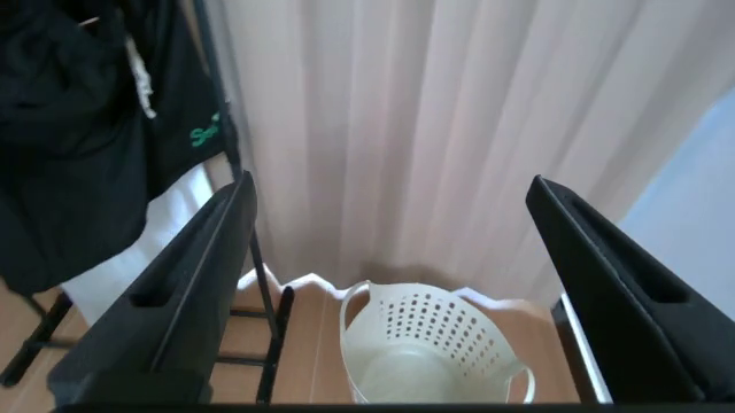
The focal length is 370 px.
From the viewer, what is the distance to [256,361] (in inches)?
44.01

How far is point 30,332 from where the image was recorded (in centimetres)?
118.3

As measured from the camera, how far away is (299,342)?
1187 millimetres

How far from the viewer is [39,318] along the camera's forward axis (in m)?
1.214

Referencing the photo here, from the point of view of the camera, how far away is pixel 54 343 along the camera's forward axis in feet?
3.817

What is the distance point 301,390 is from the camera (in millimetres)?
1085

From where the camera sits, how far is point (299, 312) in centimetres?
125.8

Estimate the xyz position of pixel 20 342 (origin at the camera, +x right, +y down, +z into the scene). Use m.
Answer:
(-1.079, 0.428, 1.157)

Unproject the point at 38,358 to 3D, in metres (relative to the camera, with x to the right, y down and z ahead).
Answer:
(-1.003, 0.470, 1.136)

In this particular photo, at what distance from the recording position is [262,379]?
3.563 feet

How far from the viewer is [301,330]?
47.71 inches
